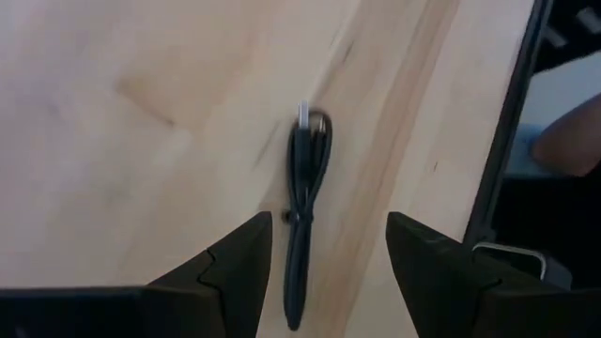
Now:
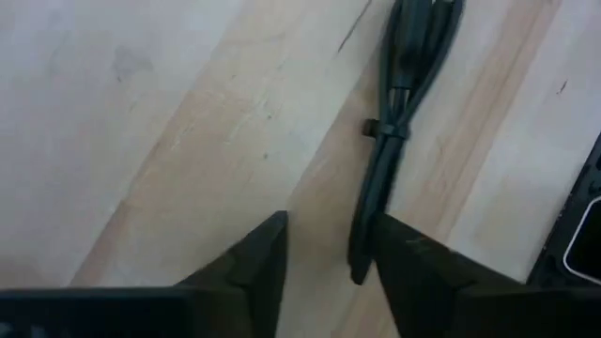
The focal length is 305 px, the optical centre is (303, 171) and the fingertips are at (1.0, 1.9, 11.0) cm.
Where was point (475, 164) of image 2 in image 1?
[371, 232]
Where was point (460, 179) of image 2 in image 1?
[362, 243]
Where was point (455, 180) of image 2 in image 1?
[358, 244]
